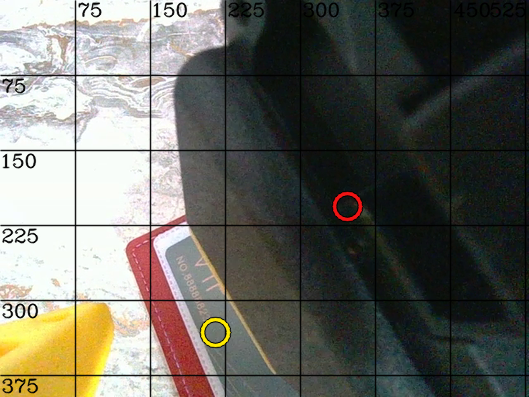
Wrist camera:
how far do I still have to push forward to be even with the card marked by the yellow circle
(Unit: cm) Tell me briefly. Still 1.2 centimeters.
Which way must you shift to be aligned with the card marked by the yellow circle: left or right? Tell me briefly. Left, judging by the image.
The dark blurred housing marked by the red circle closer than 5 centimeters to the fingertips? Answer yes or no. no
